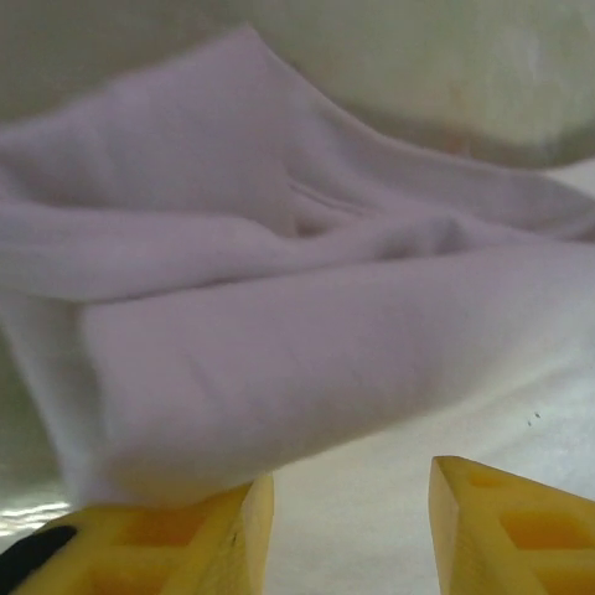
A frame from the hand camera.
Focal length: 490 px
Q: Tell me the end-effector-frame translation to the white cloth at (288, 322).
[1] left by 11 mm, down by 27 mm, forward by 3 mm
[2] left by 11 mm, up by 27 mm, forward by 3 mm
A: [2]
